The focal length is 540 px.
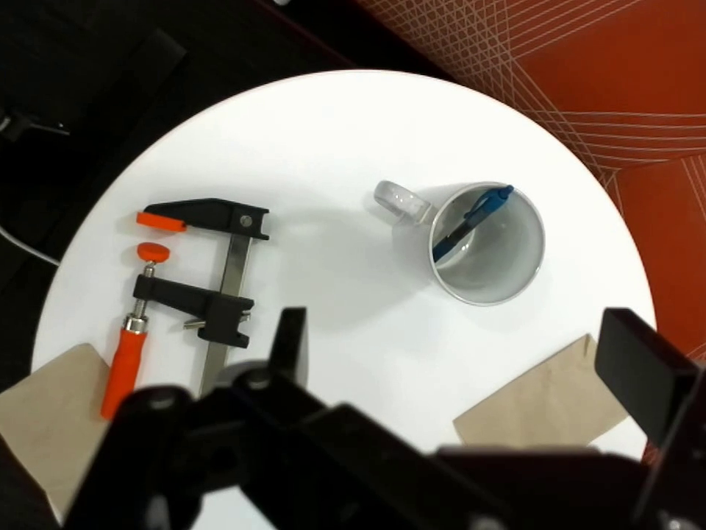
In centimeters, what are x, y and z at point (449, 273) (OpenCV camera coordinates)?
(8.3, 0.7, 46.4)

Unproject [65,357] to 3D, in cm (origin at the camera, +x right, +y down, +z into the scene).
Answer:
(-24.5, 7.9, 45.8)

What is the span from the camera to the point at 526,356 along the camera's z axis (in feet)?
1.732

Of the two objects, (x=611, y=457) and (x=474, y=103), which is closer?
(x=611, y=457)

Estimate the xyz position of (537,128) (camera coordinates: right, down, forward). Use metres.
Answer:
(0.171, -0.126, 0.500)

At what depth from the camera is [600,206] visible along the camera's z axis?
1.712 ft

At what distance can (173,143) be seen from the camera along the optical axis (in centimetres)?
45.3

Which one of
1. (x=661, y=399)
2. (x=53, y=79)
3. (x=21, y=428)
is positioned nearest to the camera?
(x=661, y=399)

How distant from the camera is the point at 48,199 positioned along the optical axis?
1.093m

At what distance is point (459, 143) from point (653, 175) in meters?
0.513

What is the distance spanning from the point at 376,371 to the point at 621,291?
0.255m

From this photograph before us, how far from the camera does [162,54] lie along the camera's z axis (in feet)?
3.593

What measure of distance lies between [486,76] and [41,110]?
0.861 meters

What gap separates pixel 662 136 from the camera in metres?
0.844

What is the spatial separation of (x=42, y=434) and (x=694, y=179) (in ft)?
3.066

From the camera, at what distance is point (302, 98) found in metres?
0.465

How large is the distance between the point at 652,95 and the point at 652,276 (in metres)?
0.280

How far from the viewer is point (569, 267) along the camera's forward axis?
523 mm

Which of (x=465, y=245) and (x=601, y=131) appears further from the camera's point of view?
(x=601, y=131)

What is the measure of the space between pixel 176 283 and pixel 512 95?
0.598 metres

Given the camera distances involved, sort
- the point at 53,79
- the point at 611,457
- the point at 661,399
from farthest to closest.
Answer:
the point at 53,79 > the point at 661,399 > the point at 611,457

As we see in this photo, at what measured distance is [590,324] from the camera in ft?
1.750

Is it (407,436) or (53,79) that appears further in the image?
(53,79)
